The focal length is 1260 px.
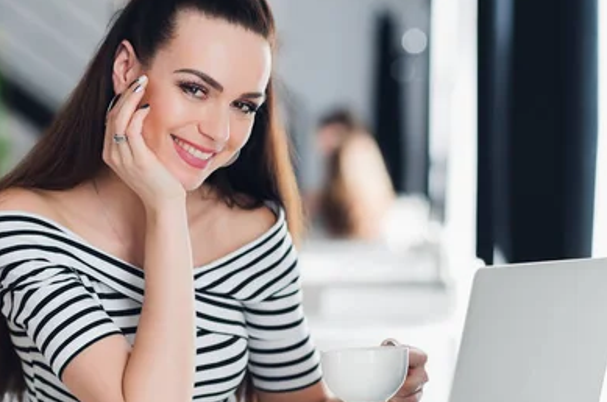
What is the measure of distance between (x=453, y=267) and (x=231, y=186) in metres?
3.24

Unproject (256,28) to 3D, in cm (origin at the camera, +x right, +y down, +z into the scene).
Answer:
(-7, -24, 179)

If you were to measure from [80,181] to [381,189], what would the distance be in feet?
16.5

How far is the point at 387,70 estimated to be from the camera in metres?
9.33

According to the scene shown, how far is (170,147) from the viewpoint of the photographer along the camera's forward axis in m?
1.72

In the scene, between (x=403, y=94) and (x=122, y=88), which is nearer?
(x=122, y=88)

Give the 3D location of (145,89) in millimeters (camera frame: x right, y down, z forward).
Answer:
(-218, -154, 1757)

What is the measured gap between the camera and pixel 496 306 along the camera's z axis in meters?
1.28

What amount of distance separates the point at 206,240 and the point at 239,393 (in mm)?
263

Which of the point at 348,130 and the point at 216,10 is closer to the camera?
the point at 216,10

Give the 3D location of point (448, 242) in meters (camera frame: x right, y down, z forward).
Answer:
(0.68, 0.19, 5.90)

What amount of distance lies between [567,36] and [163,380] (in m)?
1.43

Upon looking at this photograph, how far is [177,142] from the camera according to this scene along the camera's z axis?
1717mm

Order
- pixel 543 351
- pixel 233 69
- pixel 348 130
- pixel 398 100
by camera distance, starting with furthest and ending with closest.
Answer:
pixel 398 100, pixel 348 130, pixel 233 69, pixel 543 351

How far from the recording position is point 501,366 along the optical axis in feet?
4.36

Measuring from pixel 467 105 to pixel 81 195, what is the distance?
3241 millimetres

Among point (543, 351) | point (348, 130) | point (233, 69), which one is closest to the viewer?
point (543, 351)

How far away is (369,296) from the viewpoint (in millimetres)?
3980

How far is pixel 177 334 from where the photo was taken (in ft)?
5.21

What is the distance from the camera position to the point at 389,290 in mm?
4163

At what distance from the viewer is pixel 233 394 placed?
195 cm

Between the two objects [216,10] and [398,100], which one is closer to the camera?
[216,10]

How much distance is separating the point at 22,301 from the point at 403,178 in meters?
7.61
